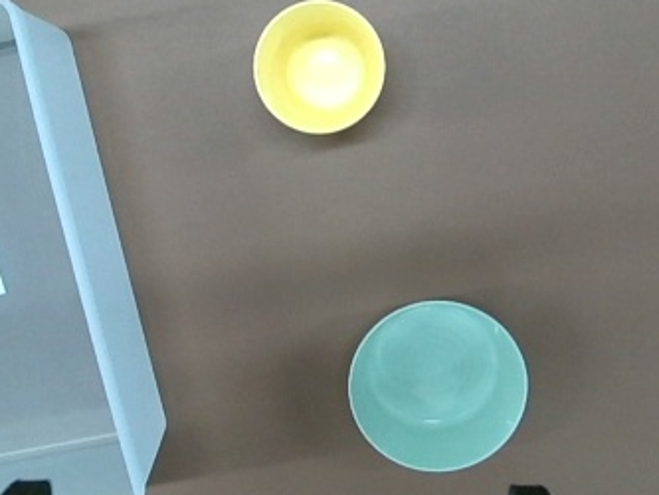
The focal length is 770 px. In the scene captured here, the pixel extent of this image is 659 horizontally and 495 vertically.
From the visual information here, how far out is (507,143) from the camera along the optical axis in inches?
20.60

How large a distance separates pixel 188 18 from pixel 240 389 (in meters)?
0.27

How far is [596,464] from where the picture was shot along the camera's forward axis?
0.58 metres

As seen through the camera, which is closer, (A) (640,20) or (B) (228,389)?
(A) (640,20)

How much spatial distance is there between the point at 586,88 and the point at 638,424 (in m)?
0.25

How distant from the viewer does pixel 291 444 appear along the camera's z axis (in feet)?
1.91

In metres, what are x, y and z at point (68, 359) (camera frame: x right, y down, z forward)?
(-0.193, 0.082, 0.571)

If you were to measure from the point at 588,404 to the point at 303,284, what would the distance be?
0.745ft

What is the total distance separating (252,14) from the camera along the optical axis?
1.672 feet

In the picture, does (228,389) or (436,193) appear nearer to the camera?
(436,193)

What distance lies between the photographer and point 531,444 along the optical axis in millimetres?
576

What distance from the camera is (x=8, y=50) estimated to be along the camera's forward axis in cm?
52.1

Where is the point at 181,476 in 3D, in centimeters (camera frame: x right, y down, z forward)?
(-11.3, 17.3, 59.2)

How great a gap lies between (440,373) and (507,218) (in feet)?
0.40

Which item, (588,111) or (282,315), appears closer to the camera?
(588,111)

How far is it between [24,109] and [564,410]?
1.456 feet

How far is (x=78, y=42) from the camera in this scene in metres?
0.52

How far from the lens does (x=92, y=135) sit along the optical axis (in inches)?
20.81

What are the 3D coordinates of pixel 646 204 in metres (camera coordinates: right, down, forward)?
(0.220, -0.030, 0.530)

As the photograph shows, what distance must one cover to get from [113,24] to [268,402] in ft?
0.96

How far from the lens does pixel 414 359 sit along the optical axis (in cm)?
56.2
